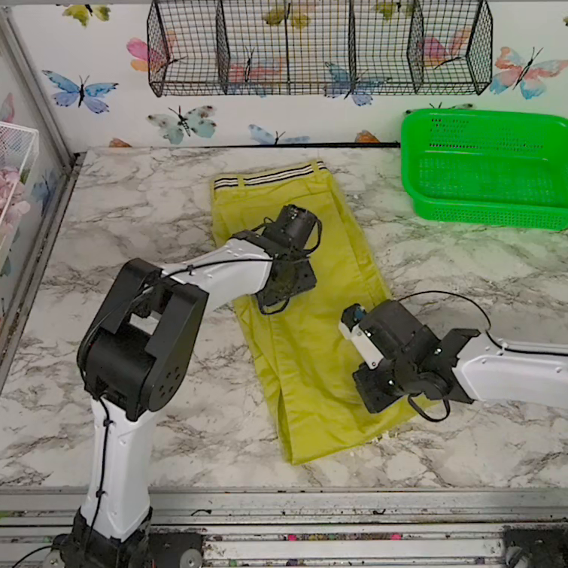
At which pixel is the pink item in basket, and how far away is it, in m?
(0, 191), 0.700 m
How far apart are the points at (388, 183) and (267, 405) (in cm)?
52.6
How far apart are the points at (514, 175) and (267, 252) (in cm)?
69.0
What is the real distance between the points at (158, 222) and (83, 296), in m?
0.198
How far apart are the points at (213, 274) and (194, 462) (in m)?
0.378
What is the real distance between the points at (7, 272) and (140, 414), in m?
0.658
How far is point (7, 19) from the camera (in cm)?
99.0
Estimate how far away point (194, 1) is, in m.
0.949
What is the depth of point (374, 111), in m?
1.209
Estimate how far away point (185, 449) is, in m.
0.849
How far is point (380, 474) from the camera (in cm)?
83.1
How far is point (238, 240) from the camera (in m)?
0.742
